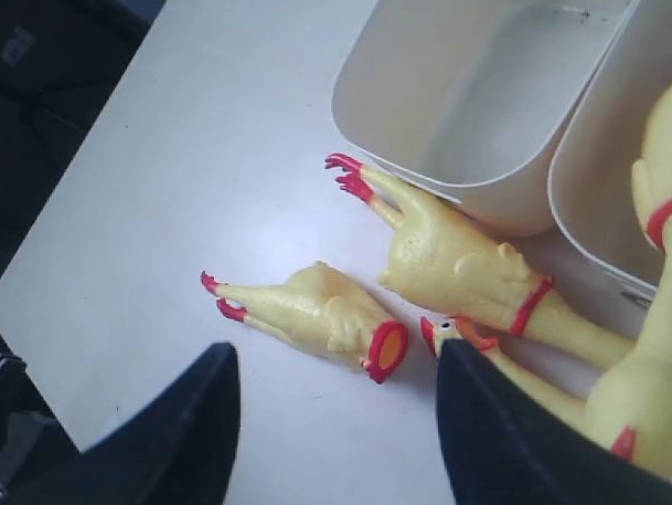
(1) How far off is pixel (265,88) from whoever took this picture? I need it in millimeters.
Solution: Its depth is about 685 mm.
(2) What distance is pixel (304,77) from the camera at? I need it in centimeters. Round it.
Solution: Its depth is about 66 cm.
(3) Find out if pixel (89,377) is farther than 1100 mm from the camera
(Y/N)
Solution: N.
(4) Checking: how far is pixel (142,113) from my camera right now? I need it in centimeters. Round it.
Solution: Approximately 80 cm.
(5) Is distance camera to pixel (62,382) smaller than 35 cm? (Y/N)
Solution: N.
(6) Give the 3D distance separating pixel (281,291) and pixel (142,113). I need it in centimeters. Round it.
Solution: Approximately 47 cm.
